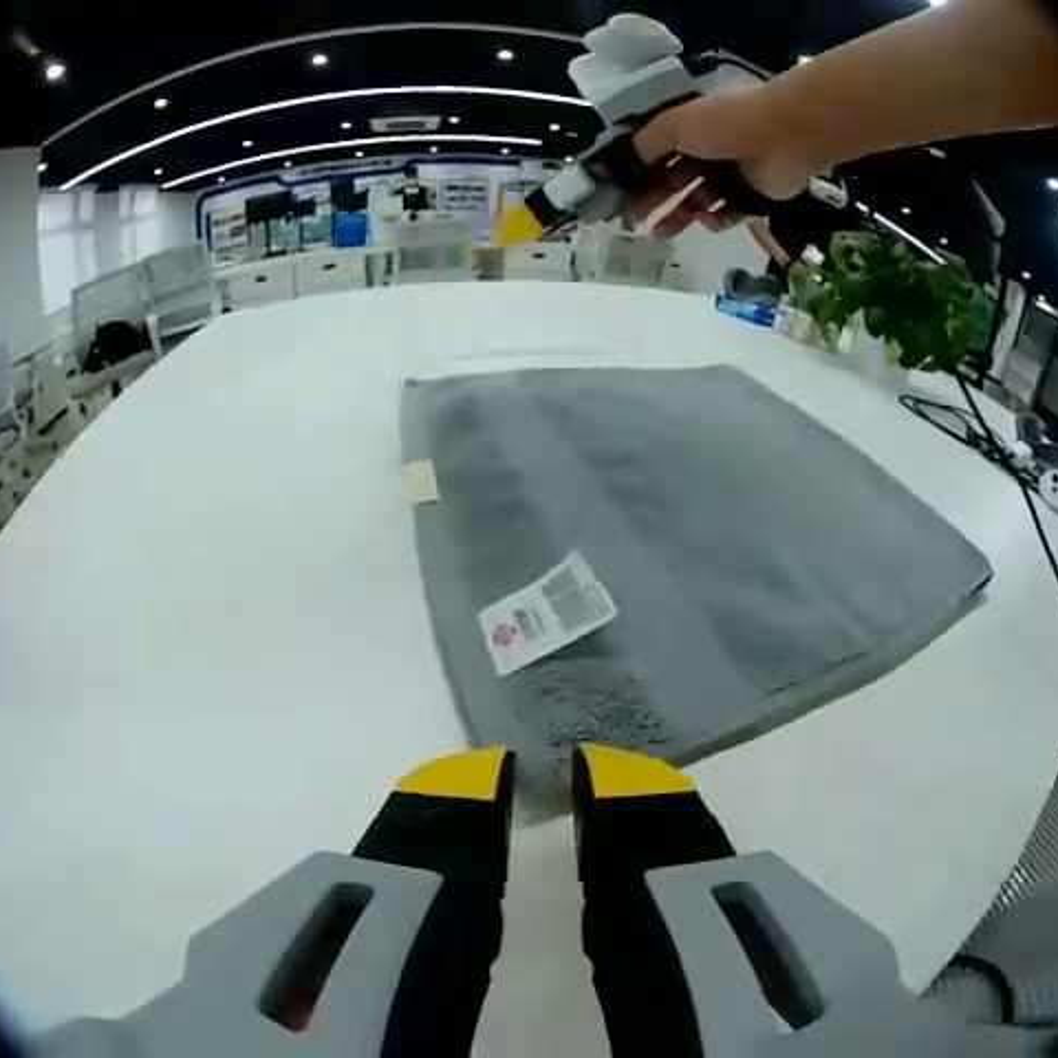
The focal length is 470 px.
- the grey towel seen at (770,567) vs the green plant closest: the grey towel
